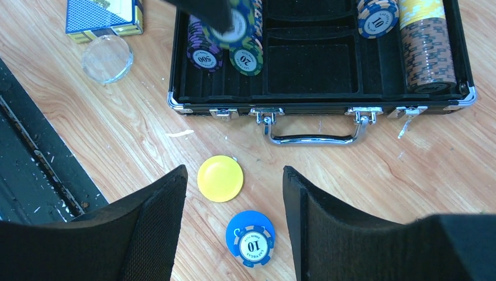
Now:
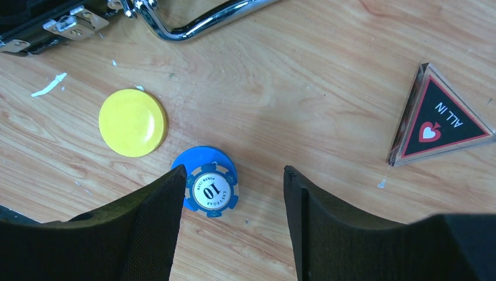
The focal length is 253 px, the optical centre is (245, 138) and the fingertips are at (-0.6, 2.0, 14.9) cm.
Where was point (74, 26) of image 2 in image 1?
[226, 116]
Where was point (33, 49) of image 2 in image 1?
[190, 114]
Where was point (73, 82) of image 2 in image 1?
[195, 138]
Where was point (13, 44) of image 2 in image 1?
[186, 110]
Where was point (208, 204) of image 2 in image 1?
[247, 255]
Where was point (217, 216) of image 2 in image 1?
[249, 266]
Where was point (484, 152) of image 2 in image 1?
out of view
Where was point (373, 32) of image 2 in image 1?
[391, 186]
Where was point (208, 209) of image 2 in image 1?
[245, 259]
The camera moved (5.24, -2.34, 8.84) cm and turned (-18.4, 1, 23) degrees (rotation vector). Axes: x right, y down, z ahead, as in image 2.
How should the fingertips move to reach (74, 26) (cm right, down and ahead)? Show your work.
In image 1: (226, 116)
Lens distortion: small
Without the rotation = (226, 116) rotated by (18.4, -1, -23) degrees = (195, 42)
Shift in x = 195 - 74 = 121 px
Pixels from centre = 195 - 245 = -50 px
Depth = (focal length · move right - pixels from centre · move ahead) / shift = (253 · 5.24 - (-50) · 8.84) / 121 = (1325.72 - (-442)) / 121 = 1767.72 / 121 = 14.6 cm
Right of the camera ≈ -10.0 cm
Down from the camera ≈ -6.6 cm
From the fingertips = (right, down, depth) - fingertips = (-10.0, -6.6, 14.6) - (-0.6, 2.0, 14.9) = (-9.4, -8.6, -0.3) cm
Would closing now pinch that exact spot? no
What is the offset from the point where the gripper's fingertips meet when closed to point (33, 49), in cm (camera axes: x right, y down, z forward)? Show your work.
In image 1: (190, 114)
Lens distortion: small
Without the rotation = (190, 114) rotated by (18.4, -1, -23) degrees = (159, 56)
Shift in x = 159 - 33 = 126 px
Pixels from centre = 159 - 245 = -86 px
Depth = (focal length · move right - pixels from centre · move ahead) / shift = (253 · 5.24 - (-86) · 8.84) / 126 = (1325.72 - (-760.24)) / 126 = 2085.96 / 126 = 16.6 cm
Right of the camera ≈ -14.2 cm
Down from the camera ≈ -6.0 cm
From the fingertips = (right, down, depth) - fingertips = (-14.2, -6.0, 16.6) - (-0.6, 2.0, 14.9) = (-13.6, -8.0, 1.7) cm
Would closing now pinch that exact spot? no
